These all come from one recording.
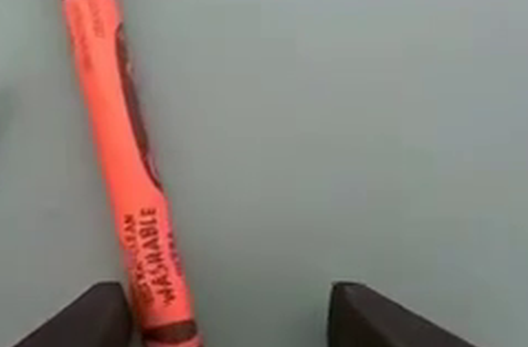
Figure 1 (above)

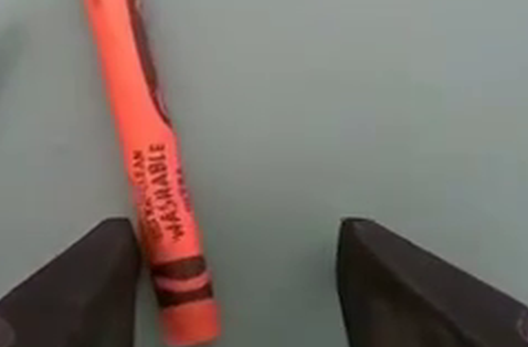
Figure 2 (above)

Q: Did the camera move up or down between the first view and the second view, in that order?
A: Down.
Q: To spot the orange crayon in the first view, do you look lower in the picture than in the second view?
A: Yes.
